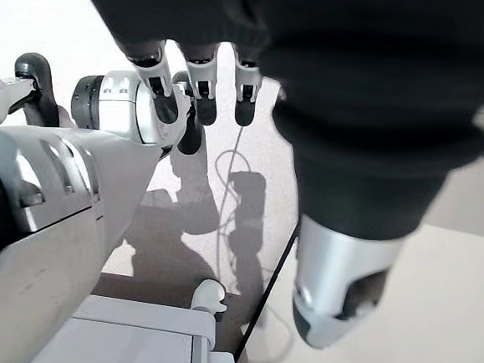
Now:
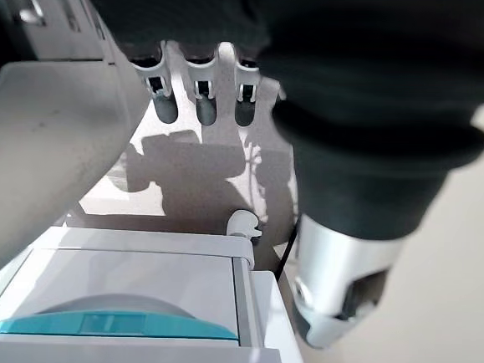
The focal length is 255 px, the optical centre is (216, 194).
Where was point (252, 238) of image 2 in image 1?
[215, 314]
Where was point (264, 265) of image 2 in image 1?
[226, 339]
